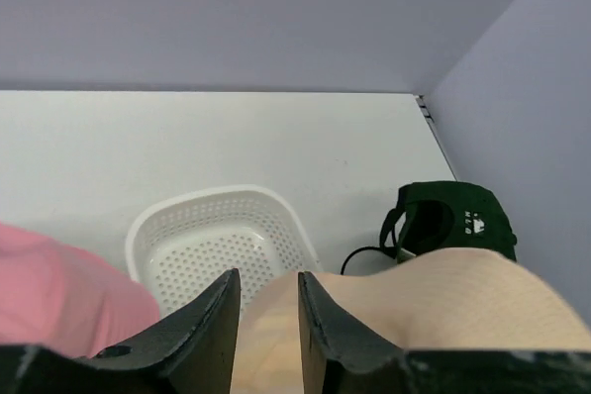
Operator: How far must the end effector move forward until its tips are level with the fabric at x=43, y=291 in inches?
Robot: 2.6 inches.
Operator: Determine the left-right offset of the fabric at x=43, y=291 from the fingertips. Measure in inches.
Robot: 7.0 inches left.
